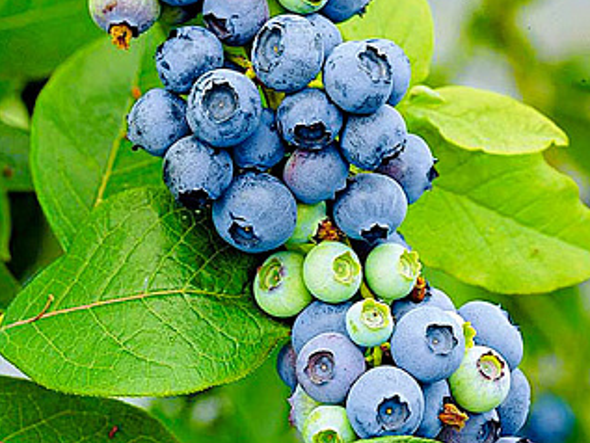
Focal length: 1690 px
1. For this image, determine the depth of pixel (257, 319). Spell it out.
Thirty-four centimetres
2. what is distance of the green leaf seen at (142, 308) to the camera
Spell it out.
Thirty-four centimetres
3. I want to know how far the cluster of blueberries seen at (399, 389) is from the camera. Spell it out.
Thirty-one centimetres
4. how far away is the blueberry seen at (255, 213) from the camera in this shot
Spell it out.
Thirty-two centimetres
